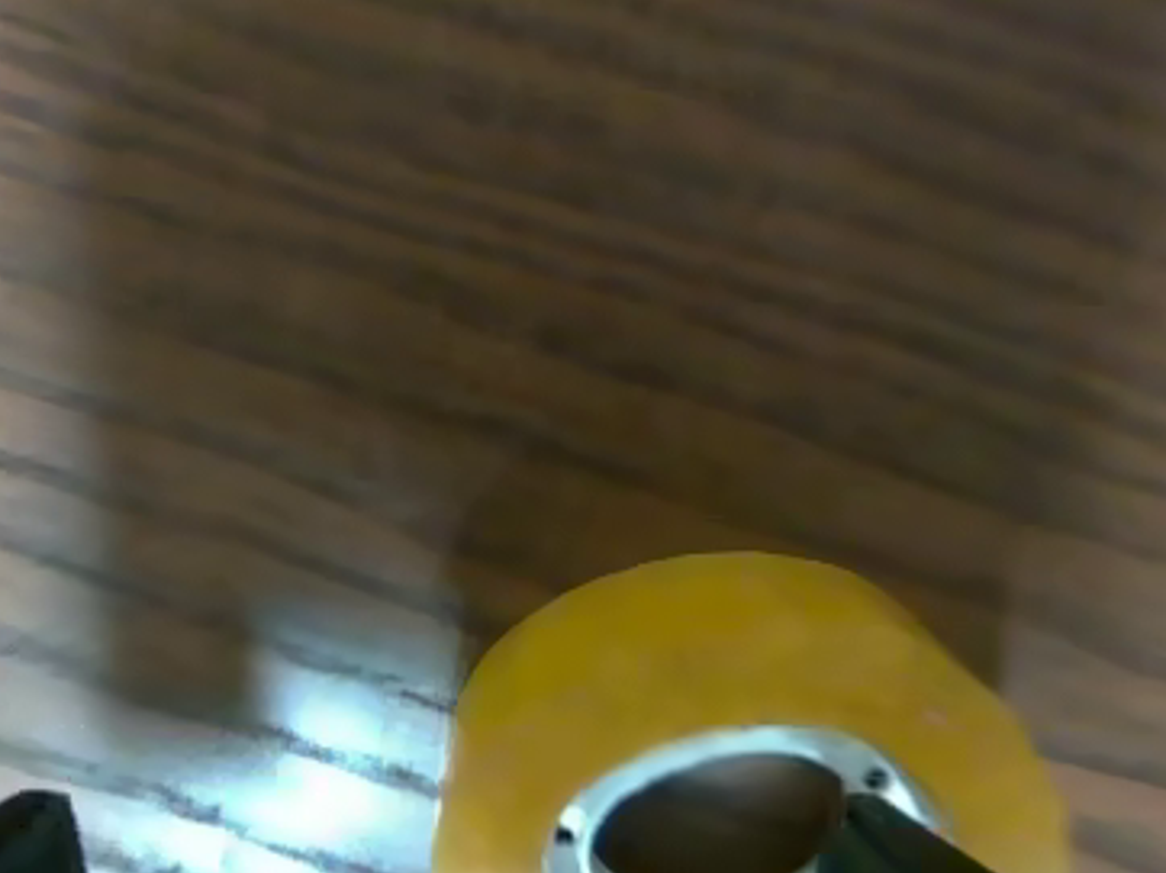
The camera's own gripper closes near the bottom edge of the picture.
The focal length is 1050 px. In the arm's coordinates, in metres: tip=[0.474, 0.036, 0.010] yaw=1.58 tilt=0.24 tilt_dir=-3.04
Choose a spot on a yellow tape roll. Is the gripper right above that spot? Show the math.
Yellow tape roll: pixel (755, 803)
Spot straight below the gripper: (429, 839)
Offset right in the image: about 0.035 m
Offset up in the image: about -0.005 m, ignoring height (the point only appears above the landing spot because of the viewpoint)
Image right, in the arm's axes = (cos(yaw), sin(yaw)) = (cos(1.58), sin(1.58)) = (-0.009, 1.000)
Image up, in the arm's axes = (-sin(yaw), cos(yaw)) = (-1.000, -0.009)
Move = offset right * image right + offset up * image up = 0.035 * (-0.009, 1.000) + (-0.005) * (-1.000, -0.009) = (0.005, 0.035) m
Target = tip + move = (0.474, 0.036) + (0.005, 0.035) = (0.479, 0.071) m
Length of the move = sqrt(0.005^2 + 0.035^2) = 0.035 m
Lined up (within 0.02 m)? 0.035 >= 0.02, so no
